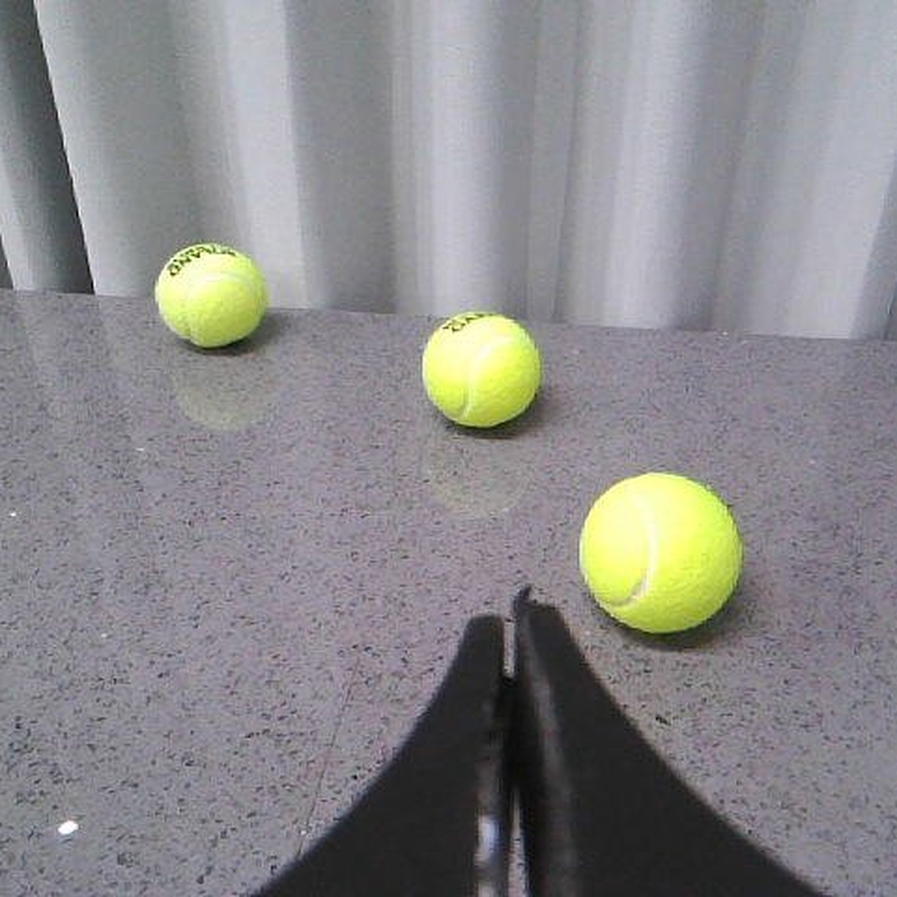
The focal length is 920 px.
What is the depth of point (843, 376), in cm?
61.2
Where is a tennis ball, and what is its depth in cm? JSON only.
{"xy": [660, 541], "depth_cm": 36.6}
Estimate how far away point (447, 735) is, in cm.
8.4
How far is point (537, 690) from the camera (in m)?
0.091
